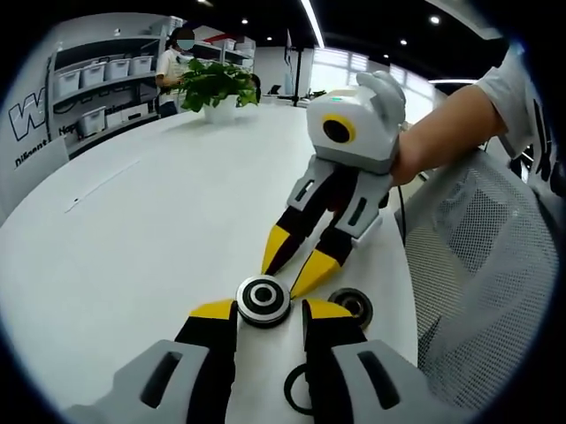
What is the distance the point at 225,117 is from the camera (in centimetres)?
67.4

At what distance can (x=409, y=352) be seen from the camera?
103 millimetres

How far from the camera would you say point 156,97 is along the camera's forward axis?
176.6cm

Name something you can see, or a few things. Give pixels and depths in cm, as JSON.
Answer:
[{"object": "potted plant", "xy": [213, 84], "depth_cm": 54.7}]

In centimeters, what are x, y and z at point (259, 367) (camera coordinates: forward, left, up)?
(10.0, 1.4, -10.8)

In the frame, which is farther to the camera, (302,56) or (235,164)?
(302,56)

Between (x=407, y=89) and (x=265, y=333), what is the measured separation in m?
5.975

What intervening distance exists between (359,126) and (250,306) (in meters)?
0.150

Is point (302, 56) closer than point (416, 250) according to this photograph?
No

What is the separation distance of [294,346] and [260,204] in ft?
0.597

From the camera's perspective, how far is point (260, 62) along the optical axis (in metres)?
3.629

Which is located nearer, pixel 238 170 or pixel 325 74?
pixel 238 170

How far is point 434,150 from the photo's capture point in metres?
0.165

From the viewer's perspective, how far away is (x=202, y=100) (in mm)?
584

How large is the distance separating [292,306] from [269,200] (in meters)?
0.156

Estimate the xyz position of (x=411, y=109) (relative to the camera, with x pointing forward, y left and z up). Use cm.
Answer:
(362.5, -367.0, 298.1)

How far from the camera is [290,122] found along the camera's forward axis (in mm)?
769

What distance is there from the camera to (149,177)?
29.2 cm
